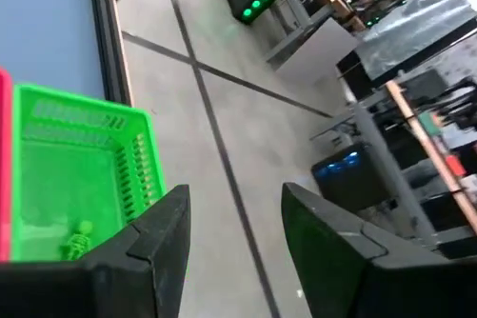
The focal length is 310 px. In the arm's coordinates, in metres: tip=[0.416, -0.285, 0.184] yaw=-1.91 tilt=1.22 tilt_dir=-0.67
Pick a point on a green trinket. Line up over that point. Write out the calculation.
Green trinket: at (76, 239)
Spot straight below the gripper: (48, 307)
Offset right in the image ~ 0.003 m
Offset up in the image ~ 0.047 m
Image right, in the arm's axes = (cos(yaw), sin(yaw)) = (cos(-1.91), sin(-1.91)) = (-0.333, -0.943)
Image up, in the arm's axes = (-sin(yaw), cos(yaw)) = (0.943, -0.333)
Move = offset right * image right + offset up * image up = 0.003 * (-0.333, -0.943) + 0.047 * (0.943, -0.333) = (0.043, -0.018) m
New position = tip + move = (0.416, -0.285) + (0.043, -0.018) = (0.459, -0.303) m
Length of the move = sqrt(0.043**2 + (-0.018)**2) = 0.047 m
Lined up to begin with (within 0.02 m)? 0.047 >= 0.02, so no
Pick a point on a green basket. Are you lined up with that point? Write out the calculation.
Green basket: at (76, 184)
Spot straight below the gripper: (48, 307)
Offset right in the image ~ -0.009 m (as if seen from straight overhead; perspective puts the point's pixel right of the landing spot)
Offset up in the image ~ 0.097 m
Image right, in the arm's axes = (cos(yaw), sin(yaw)) = (cos(-1.91), sin(-1.91)) = (-0.333, -0.943)
Image up, in the arm's axes = (-sin(yaw), cos(yaw)) = (0.943, -0.333)
Move = offset right * image right + offset up * image up = -0.009 * (-0.333, -0.943) + 0.097 * (0.943, -0.333) = (0.094, -0.024) m
New position = tip + move = (0.416, -0.285) + (0.094, -0.024) = (0.510, -0.309) m
Length of the move = sqrt(0.094**2 + (-0.024)**2) = 0.097 m
Lined up (within 0.02 m)? 0.097 >= 0.02, so no
